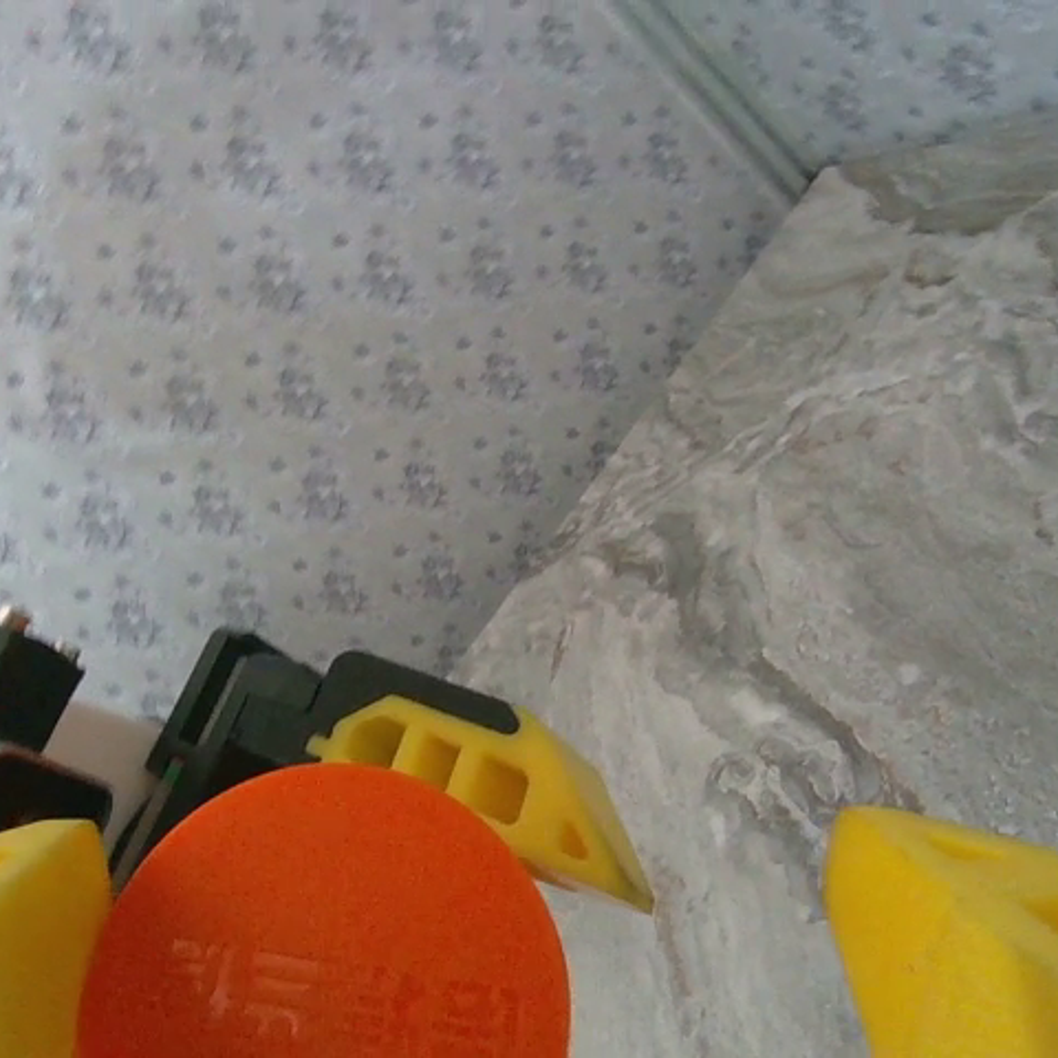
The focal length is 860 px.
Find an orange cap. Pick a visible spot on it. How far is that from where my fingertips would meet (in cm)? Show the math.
Where the fingertips would meet: at (469, 855), depth: about 9.3 cm
Orange cap: at (336, 913), depth: about 9.0 cm
Forward = object depth - fingertip depth = 9.0 - 9.3 = -0.3 cm
Right of the fingertips: about -1.4 cm
Down from the fingertips: about 0.5 cm
Distance = sqrt(forward^2 + right^2 + down^2) = sqrt((-0.3)^2 + (-1.4)^2 + 0.5^2) = 1.5 cm
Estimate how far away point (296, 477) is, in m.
0.713
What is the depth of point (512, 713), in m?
0.159
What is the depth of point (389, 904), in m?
0.091
